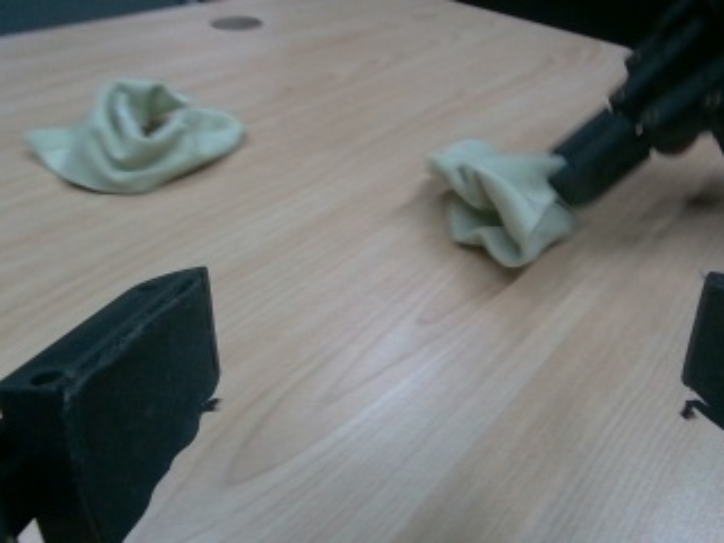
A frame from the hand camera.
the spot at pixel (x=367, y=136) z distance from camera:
318mm
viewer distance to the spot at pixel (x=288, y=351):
187mm
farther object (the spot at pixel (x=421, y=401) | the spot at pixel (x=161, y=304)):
the spot at pixel (x=421, y=401)
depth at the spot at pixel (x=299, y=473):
151mm
